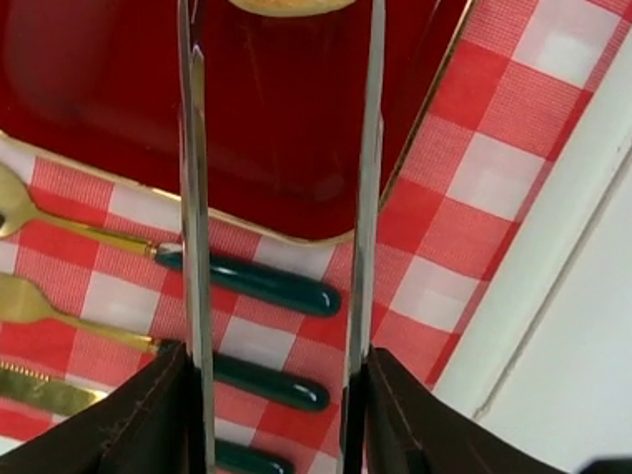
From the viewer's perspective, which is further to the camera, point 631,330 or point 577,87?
point 631,330

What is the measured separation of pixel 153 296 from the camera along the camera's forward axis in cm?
29.0

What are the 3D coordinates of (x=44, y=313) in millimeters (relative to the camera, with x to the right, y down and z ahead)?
(-123, 35, 291)

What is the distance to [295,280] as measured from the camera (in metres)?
0.286

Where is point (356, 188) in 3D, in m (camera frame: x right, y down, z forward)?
(0.016, -0.019, 0.263)

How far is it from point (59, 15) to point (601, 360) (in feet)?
0.924

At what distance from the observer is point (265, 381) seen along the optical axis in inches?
11.93

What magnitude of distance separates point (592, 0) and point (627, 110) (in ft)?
0.168

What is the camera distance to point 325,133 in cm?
26.3

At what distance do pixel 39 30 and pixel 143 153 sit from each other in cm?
5.8

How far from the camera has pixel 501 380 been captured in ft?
1.035

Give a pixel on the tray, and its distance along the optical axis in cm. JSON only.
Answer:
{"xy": [69, 44], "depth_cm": 24.6}

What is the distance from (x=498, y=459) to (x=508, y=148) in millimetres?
203

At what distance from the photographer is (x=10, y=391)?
0.303 metres

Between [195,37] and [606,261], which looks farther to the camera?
[606,261]

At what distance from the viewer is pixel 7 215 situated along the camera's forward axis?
10.64 inches

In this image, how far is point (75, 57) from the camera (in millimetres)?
248

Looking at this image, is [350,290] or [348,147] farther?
[350,290]
